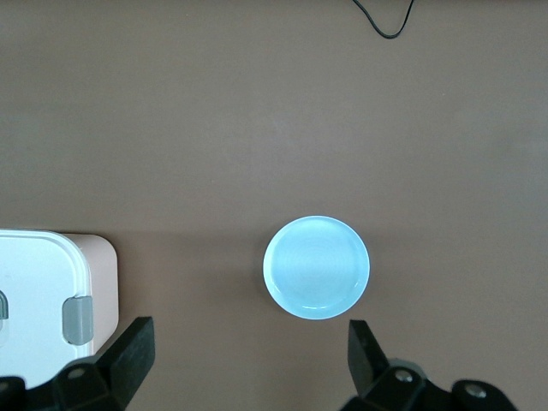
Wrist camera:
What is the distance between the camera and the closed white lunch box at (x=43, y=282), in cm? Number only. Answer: 44.6
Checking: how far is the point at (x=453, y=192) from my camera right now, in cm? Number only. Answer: 58.0
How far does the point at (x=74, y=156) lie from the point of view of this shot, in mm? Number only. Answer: 590
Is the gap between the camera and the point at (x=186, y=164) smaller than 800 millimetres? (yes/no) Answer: Yes.
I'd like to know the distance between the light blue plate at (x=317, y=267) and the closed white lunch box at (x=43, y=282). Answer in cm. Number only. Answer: 41.5
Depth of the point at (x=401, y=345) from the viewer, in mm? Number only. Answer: 603
